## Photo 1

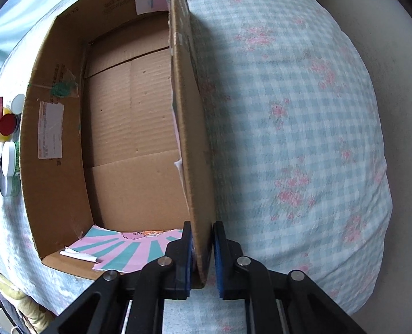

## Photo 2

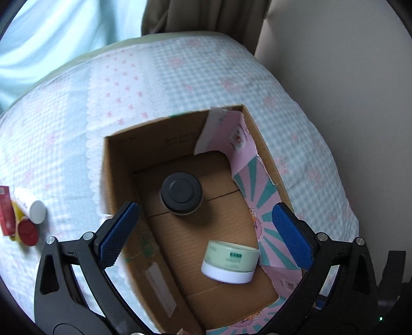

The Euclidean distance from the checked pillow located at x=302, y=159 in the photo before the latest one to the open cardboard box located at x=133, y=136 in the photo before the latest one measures 20cm.
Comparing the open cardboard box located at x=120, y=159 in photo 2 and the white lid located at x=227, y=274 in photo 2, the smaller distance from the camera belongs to the white lid.
